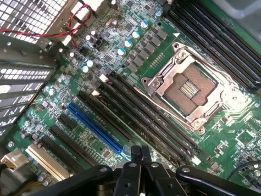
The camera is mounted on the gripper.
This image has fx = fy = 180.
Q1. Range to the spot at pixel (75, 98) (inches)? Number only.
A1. 9.3

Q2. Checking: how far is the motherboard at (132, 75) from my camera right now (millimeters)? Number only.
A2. 225

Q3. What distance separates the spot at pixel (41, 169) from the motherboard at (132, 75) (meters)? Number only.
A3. 0.182

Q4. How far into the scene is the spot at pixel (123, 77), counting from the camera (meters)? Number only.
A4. 0.226

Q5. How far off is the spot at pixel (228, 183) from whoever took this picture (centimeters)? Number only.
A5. 8.9

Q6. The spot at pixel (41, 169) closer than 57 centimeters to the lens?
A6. yes

